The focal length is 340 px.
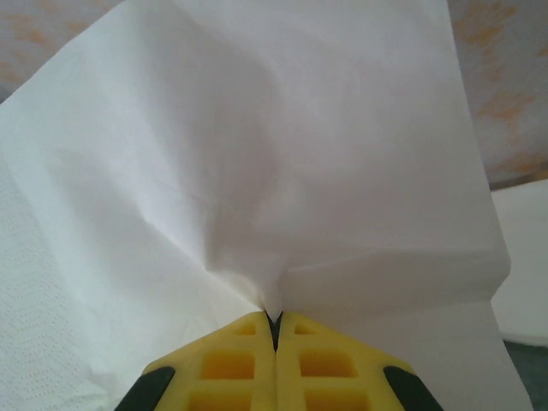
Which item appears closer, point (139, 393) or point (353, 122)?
point (139, 393)

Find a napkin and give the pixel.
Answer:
(283, 171)

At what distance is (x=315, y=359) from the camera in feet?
0.230

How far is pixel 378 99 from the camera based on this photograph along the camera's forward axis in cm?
10.6

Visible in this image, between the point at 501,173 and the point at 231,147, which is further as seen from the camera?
the point at 501,173

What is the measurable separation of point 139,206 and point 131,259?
0.66 inches

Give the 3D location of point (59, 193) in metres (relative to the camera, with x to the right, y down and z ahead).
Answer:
(-0.074, -0.003, 0.113)

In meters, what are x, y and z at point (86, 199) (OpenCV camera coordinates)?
(-0.063, -0.001, 0.111)

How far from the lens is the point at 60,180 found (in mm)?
113

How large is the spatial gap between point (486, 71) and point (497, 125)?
93 mm

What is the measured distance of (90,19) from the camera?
442 mm

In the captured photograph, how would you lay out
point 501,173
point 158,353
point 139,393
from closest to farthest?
point 139,393
point 158,353
point 501,173

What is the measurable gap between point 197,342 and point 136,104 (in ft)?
0.248

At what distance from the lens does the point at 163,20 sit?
105 millimetres

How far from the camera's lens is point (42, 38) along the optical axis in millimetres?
489

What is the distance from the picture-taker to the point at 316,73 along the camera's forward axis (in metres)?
0.105

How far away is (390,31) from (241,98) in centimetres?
5.2

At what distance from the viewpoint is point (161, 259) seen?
0.100 meters
